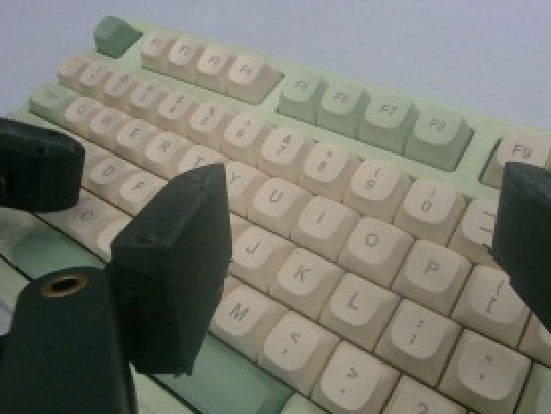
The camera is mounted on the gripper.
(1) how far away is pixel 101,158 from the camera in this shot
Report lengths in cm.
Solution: I'd estimate 18.8cm.
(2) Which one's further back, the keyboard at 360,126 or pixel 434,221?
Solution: The keyboard at 360,126 is further away.
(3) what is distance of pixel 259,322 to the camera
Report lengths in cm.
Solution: Somewhere near 12.7cm.
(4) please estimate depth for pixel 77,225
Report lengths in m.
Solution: I'd say 0.168m.
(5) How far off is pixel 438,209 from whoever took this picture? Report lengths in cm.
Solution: That's 12.6cm.
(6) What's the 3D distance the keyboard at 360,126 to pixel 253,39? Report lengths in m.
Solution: Looks like 0.140m.
